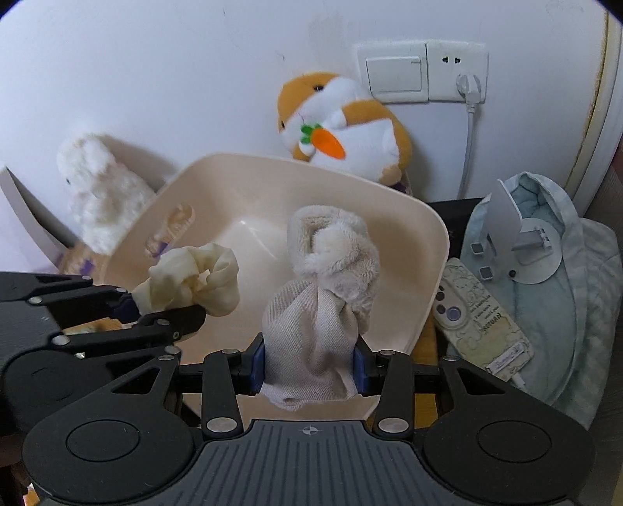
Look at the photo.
Operator: Which is farther away in this picture, the point at 213,106 or the point at 346,325?
Robot: That's the point at 213,106.
Operator: What distance is the point at 241,130 from the camera at?
Robot: Maybe 15.5 inches.
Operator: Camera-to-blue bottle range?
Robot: I can't spot any blue bottle.
Operator: Find the orange-and-white plush. Give the pixel, then the depth in inches.
Robot: 343,129, 10.8 inches
